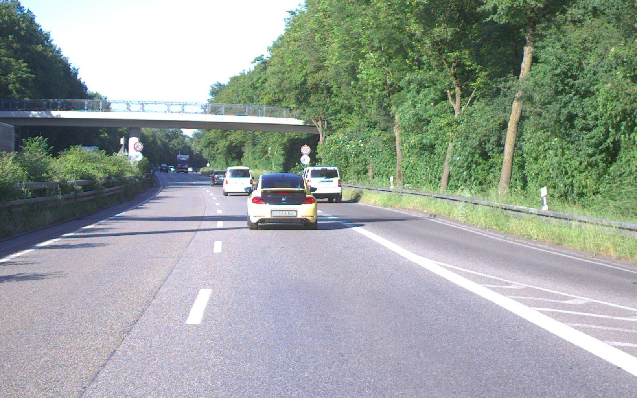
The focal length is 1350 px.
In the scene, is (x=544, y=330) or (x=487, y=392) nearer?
(x=487, y=392)

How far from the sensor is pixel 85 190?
1790 inches

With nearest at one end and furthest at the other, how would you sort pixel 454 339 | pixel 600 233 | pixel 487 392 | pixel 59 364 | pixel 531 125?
pixel 487 392 → pixel 59 364 → pixel 454 339 → pixel 600 233 → pixel 531 125

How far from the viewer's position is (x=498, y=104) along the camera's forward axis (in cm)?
5334

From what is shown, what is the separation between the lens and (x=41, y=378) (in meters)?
9.96

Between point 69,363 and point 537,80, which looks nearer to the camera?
point 69,363

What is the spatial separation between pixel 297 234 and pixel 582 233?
21.7 feet

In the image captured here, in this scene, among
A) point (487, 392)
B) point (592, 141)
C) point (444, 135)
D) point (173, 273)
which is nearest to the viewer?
point (487, 392)

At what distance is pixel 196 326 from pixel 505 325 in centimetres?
314

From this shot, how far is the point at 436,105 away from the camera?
62465 millimetres

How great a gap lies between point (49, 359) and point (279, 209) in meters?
22.9

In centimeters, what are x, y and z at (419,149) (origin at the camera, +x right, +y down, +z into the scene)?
(492, -241, 6575)

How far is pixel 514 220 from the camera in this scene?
3541cm

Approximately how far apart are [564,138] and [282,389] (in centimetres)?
3453

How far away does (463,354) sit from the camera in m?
11.4

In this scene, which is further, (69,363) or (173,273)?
(173,273)

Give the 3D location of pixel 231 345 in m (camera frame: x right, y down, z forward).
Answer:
(-0.76, 1.26, 11.73)

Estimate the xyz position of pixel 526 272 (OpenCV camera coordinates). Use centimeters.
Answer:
(332, 116, 2149)

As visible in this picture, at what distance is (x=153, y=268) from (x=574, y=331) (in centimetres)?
898

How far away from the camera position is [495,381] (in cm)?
979

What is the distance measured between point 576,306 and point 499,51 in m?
35.9

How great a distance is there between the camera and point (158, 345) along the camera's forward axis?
1167 cm

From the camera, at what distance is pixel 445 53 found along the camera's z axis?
199 feet
